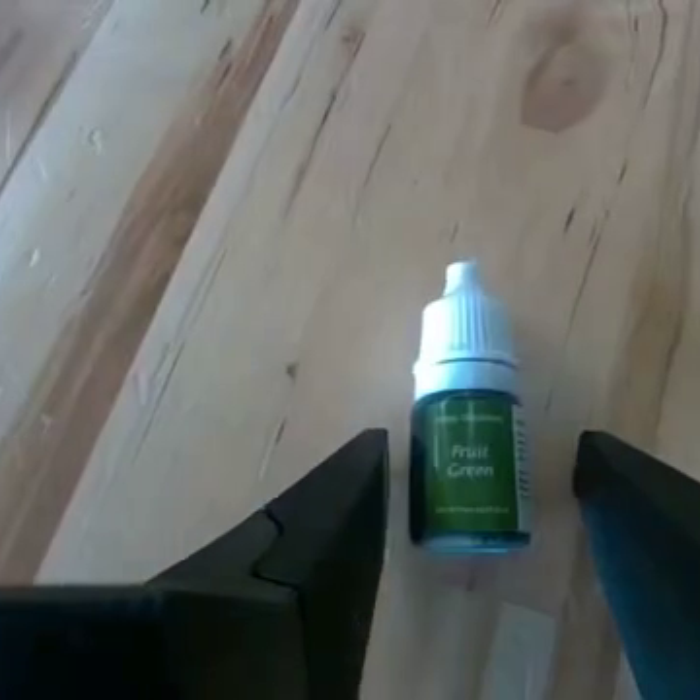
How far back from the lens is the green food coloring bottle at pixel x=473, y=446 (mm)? 94
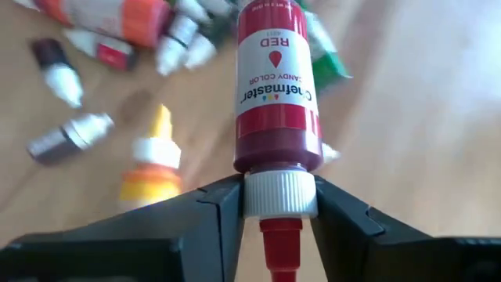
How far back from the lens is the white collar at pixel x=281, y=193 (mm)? 85
